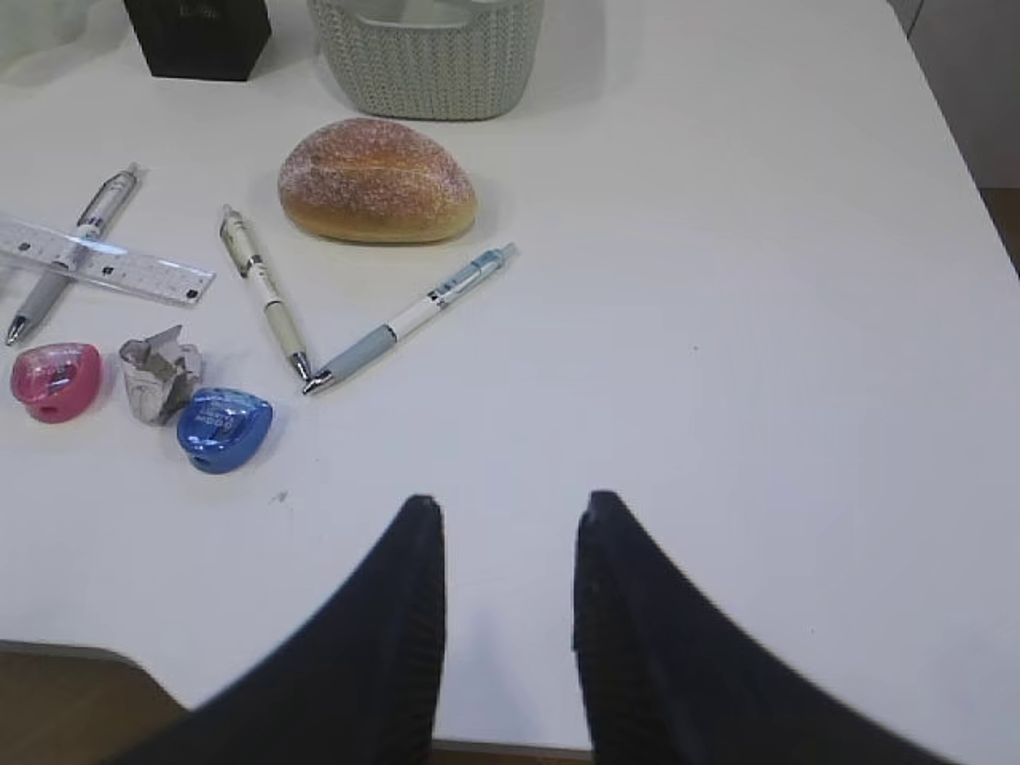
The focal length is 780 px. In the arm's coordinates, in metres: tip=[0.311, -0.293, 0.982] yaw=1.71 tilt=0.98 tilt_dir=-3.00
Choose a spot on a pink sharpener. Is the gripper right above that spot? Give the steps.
Pink sharpener: at (54, 378)
Spot straight below the gripper: (499, 713)
Error right in the image ≈ -0.215 m
Error up in the image ≈ 0.152 m
Image right, in the arm's axes = (cos(yaw), sin(yaw)) = (cos(1.71), sin(1.71)) = (-0.139, 0.990)
Image up, in the arm's axes = (-sin(yaw), cos(yaw)) = (-0.990, -0.139)
Move = error right × image right + error up × image up = -0.215 × (-0.139, 0.990) + 0.152 × (-0.990, -0.139) = (-0.121, -0.234) m
Target = tip + move = (0.311, -0.293) + (-0.121, -0.234) = (0.190, -0.527) m
Distance to move = √((-0.121)² + (-0.234)²) = 0.263 m
Lined up (within 0.02 m)? 0.263 ≥ 0.02, so no
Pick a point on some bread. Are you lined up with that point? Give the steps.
Bread: at (367, 179)
Spot straight below the gripper: (499, 713)
Error right in the image ≈ -0.070 m
Error up in the image ≈ 0.260 m
Image right, in the arm's axes = (cos(yaw), sin(yaw)) = (cos(1.71), sin(1.71)) = (-0.139, 0.990)
Image up, in the arm's axes = (-sin(yaw), cos(yaw)) = (-0.990, -0.139)
Move = error right × image right + error up × image up = -0.070 × (-0.139, 0.990) + 0.260 × (-0.990, -0.139) = (-0.248, -0.105) m
Target = tip + move = (0.311, -0.293) + (-0.248, -0.105) = (0.063, -0.398) m
Distance to move = √((-0.248)² + (-0.105)²) = 0.269 m
Lined up (within 0.02 m)? 0.269 ≥ 0.02, so no
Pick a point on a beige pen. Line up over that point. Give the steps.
Beige pen: at (235, 235)
Spot straight below the gripper: (499, 713)
Error right in the image ≈ -0.153 m
Error up in the image ≈ 0.262 m
Image right, in the arm's axes = (cos(yaw), sin(yaw)) = (cos(1.71), sin(1.71)) = (-0.139, 0.990)
Image up, in the arm's axes = (-sin(yaw), cos(yaw)) = (-0.990, -0.139)
Move = error right × image right + error up × image up = -0.153 × (-0.139, 0.990) + 0.262 × (-0.990, -0.139) = (-0.238, -0.188) m
Target = tip + move = (0.311, -0.293) + (-0.238, -0.188) = (0.073, -0.481) m
Distance to move = √((-0.238)² + (-0.188)²) = 0.303 m
Lined up already (within 0.02 m)? 0.303 ≥ 0.02, so no
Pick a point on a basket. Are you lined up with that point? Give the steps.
Basket: at (411, 59)
Spot straight below the gripper: (499, 713)
Error right in the image ≈ -0.053 m
Error up in the image ≈ 0.377 m
Image right, in the arm's axes = (cos(yaw), sin(yaw)) = (cos(1.71), sin(1.71)) = (-0.139, 0.990)
Image up, in the arm's axes = (-sin(yaw), cos(yaw)) = (-0.990, -0.139)
Move = error right × image right + error up × image up = -0.053 × (-0.139, 0.990) + 0.377 × (-0.990, -0.139) = (-0.366, -0.105) m
Target = tip + move = (0.311, -0.293) + (-0.366, -0.105) = (-0.055, -0.398) m
Distance to move = √((-0.366)² + (-0.105)²) = 0.381 m
Lined up (within 0.02 m)? 0.381 ≥ 0.02, so no
